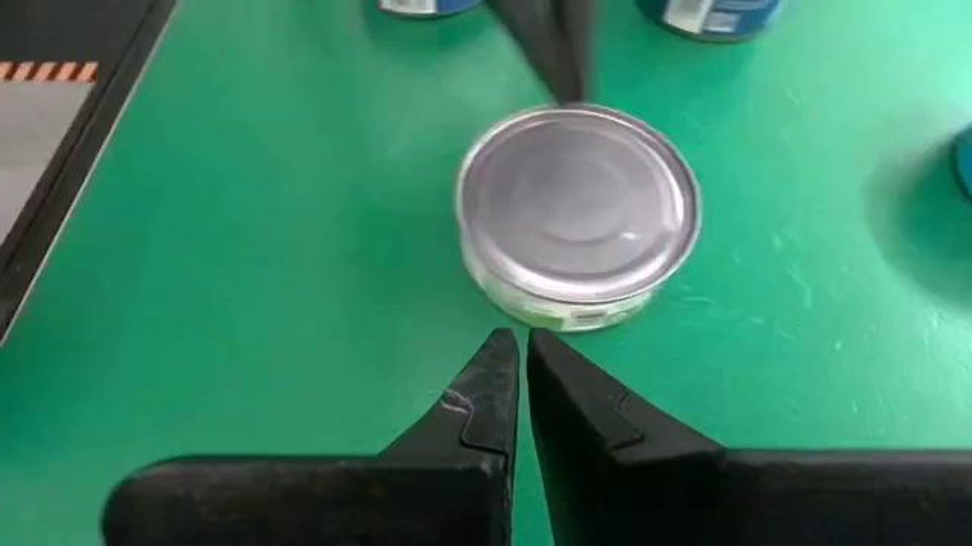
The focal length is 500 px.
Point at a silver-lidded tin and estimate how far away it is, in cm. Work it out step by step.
Position in the image: (579, 202)
Opposite edges: (490, 130), (651, 291)
Apparent size = sqrt((651 - 490)^2 + (291 - 130)^2) = 228 px
True size: about 7.5 cm
Distance from the camera = focal length * true size / apparent size = 500 * 7.5 / 228 = 16.4 cm
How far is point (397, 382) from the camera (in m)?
0.177
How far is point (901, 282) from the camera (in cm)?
19.5
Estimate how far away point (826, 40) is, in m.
0.263
